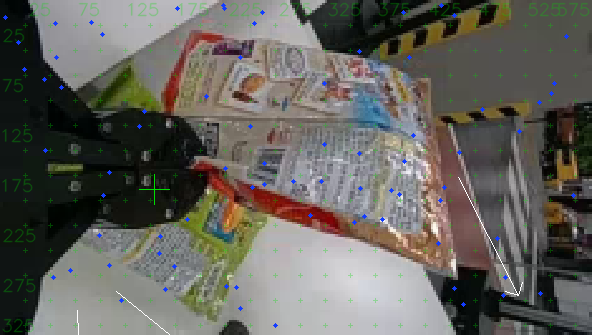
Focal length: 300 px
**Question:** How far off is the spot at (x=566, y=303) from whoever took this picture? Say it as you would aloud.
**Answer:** Seven hundred forty-eight centimetres.

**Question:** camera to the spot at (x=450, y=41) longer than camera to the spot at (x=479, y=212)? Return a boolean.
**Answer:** False

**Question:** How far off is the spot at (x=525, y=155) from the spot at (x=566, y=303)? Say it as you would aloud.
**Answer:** Three hundred eighty-eight centimetres.

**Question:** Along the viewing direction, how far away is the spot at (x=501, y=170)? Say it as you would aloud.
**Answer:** Five hundred fourteen centimetres.

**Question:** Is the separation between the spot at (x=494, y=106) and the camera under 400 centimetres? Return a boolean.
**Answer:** True

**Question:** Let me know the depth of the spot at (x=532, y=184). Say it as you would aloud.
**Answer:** Seven hundred fifty-three centimetres.

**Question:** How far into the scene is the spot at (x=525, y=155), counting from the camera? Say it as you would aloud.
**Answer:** Seven hundred seventeen centimetres.

